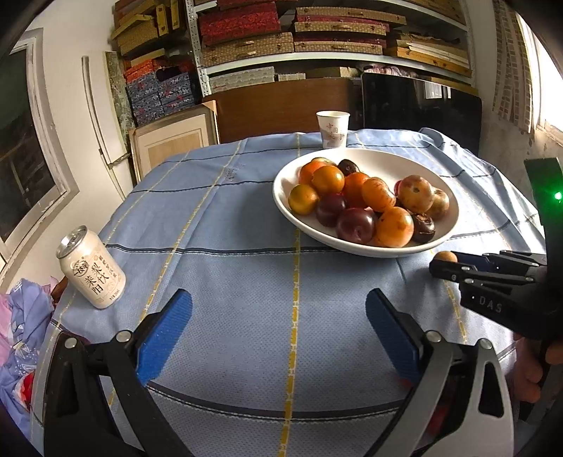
proximity winner the spot at pixel (370, 388) vs the spot at pixel (102, 166): The spot at pixel (370, 388)
proximity winner the spot at pixel (340, 293) vs the spot at pixel (222, 198): The spot at pixel (340, 293)
the spot at pixel (359, 79) camera depth: 96.3 cm
camera depth of the spot at pixel (264, 88): 104.9 cm
the spot at pixel (372, 110) depth from viewpoint: 99.7 cm
